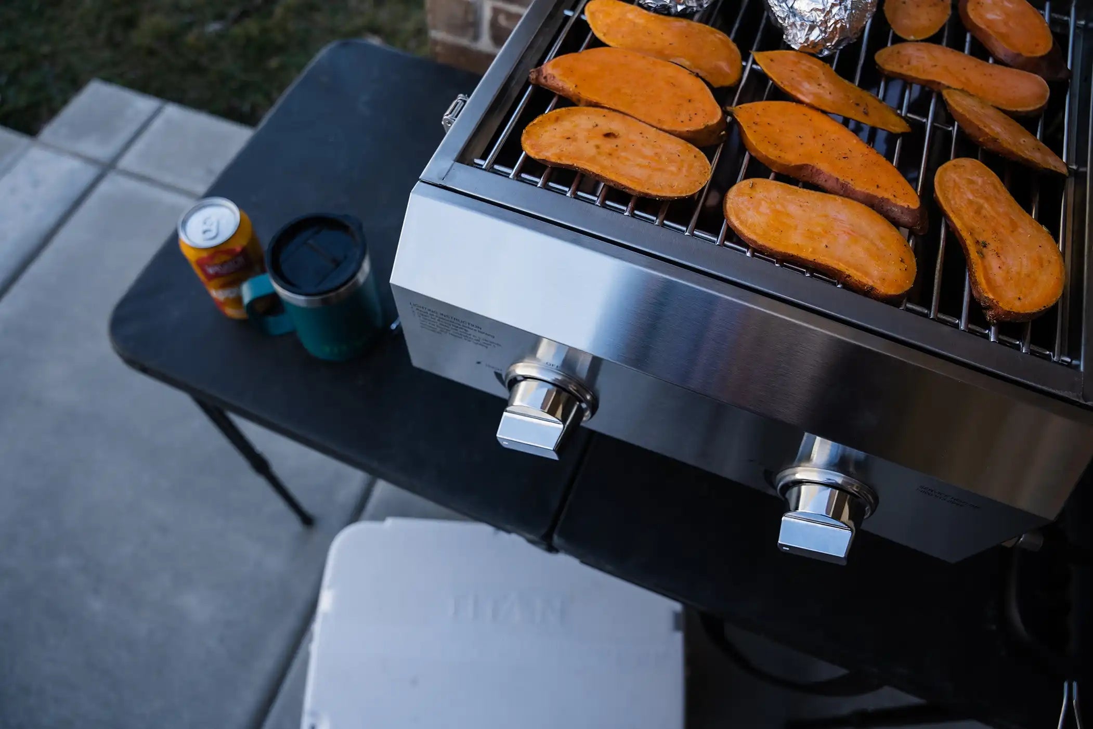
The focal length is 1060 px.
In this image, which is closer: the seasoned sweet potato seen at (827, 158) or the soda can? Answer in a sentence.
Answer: The seasoned sweet potato is nearer the lens.
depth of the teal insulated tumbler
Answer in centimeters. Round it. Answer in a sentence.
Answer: I'd estimate 84 centimetres.
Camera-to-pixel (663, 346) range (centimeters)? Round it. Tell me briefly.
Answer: About 69 centimetres from the camera.
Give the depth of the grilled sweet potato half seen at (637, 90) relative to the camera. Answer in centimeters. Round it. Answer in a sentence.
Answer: Its depth is about 77 centimetres.
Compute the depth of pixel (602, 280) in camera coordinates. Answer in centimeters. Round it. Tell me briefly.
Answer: 69 centimetres or so.
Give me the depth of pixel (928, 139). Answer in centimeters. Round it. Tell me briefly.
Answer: 77 centimetres, roughly.
